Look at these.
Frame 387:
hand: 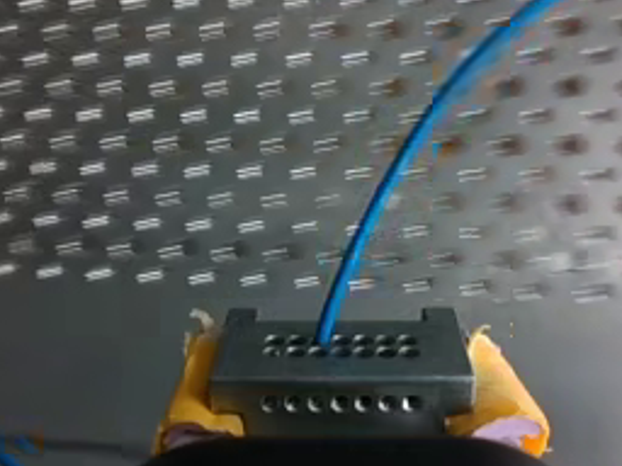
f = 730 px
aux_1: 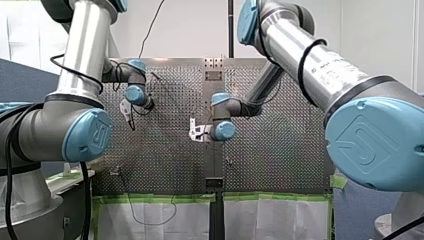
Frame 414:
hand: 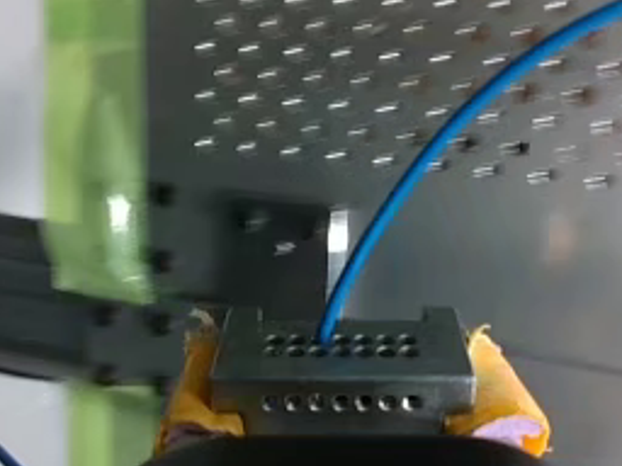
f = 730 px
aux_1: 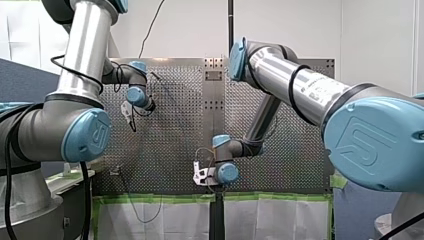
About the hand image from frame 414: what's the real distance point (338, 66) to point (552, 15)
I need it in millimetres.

82 millimetres

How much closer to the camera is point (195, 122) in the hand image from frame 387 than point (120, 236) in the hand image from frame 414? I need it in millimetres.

64 millimetres

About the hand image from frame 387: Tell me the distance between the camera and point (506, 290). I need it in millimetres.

254 millimetres

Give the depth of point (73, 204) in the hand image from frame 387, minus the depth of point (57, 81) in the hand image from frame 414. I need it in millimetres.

-57 millimetres

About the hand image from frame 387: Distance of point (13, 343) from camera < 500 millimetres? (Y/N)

Y

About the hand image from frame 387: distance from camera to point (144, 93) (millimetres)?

271 millimetres

